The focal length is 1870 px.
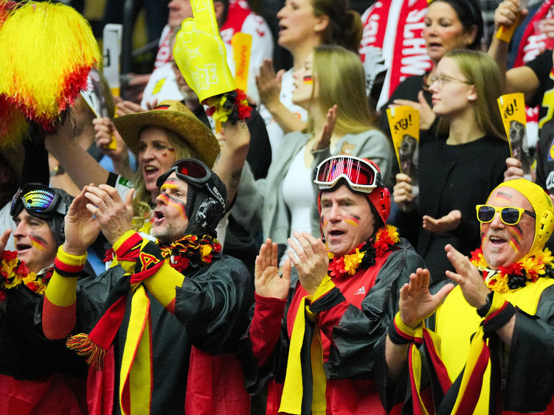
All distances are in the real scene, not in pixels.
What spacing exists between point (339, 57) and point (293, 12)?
6.19ft

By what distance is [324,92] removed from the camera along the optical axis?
1237cm

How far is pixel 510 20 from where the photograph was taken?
1229cm

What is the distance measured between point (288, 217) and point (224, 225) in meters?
0.92

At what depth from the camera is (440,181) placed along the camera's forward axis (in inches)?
449

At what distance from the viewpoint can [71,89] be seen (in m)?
10.8

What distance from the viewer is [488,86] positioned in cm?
1159

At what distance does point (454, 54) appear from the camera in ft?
39.1

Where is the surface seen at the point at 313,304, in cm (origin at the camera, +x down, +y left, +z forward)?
(45, -17, 864)

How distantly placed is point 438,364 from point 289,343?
78 cm

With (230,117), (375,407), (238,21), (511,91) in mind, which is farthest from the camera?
(238,21)

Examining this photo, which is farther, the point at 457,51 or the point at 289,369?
the point at 457,51

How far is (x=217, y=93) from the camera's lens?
34.5 feet

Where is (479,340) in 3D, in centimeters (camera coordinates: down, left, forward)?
(59, -89, 831)

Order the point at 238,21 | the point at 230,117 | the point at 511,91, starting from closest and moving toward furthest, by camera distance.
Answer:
the point at 230,117 < the point at 511,91 < the point at 238,21

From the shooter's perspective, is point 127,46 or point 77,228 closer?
point 77,228

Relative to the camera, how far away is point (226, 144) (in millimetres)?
10864

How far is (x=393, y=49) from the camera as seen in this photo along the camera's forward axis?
1510 centimetres

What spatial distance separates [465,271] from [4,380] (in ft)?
10.1

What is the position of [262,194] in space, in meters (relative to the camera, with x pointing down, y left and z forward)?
(-0.08, 0.09, 12.57)

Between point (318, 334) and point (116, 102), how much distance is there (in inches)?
236

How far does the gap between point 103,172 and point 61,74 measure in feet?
5.86

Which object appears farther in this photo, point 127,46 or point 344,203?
point 127,46
